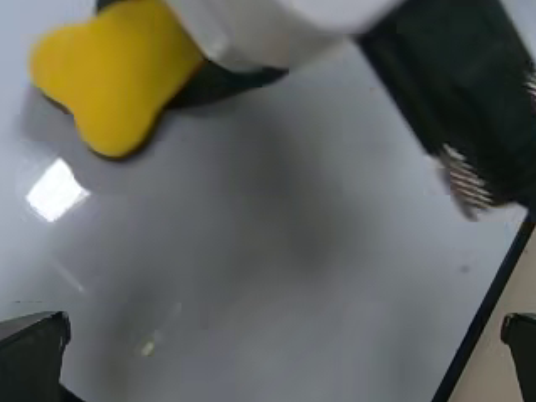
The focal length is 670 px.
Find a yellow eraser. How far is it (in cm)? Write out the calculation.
Location: (118, 66)
Edges: (83, 23), (160, 114)
Size in the image = sqrt((160 - 83)^2 + (114 - 23)^2) = 119 px
Physical size: about 2.7 cm
Depth = focal length * physical size / size in the image = 670 * 2.7 / 119 = 15.2 cm
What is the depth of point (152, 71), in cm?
15.3
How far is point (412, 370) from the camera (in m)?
0.178
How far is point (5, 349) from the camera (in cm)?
7.8
